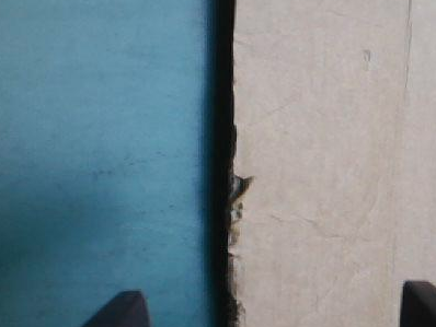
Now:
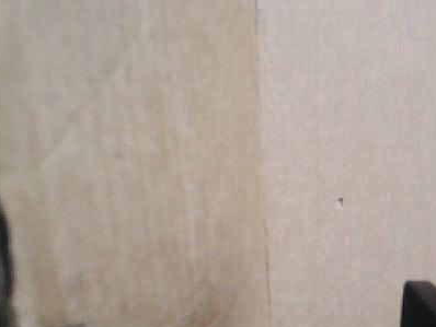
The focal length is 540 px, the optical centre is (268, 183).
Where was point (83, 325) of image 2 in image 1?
moved
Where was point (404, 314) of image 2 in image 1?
on the gripper
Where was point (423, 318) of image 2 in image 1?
on the gripper
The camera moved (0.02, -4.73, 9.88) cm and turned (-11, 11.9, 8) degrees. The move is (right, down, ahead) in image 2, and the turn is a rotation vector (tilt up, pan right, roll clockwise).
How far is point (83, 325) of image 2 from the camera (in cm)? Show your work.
Same point in image 1: it moved, so can't triangulate
Depth by eye ≈ 9.8 cm
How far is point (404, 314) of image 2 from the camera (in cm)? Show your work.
Same point in image 1: it moves with the camera, so can't triangulate
Depth by eye ≈ 11.5 cm
